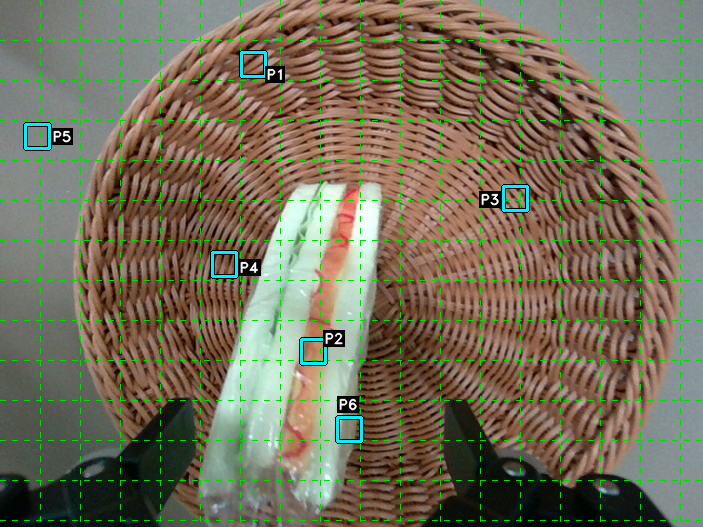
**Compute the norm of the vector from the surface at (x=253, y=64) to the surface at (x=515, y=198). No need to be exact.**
152 millimeters

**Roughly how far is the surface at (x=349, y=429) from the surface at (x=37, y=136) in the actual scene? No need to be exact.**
259 millimeters

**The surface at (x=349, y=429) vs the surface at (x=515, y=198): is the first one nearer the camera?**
Yes

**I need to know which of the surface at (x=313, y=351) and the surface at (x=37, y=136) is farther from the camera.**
The surface at (x=37, y=136)

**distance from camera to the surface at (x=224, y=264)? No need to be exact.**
252 millimeters

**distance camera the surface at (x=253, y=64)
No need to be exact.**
205 millimeters

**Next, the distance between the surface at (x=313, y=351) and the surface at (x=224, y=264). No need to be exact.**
112 millimeters

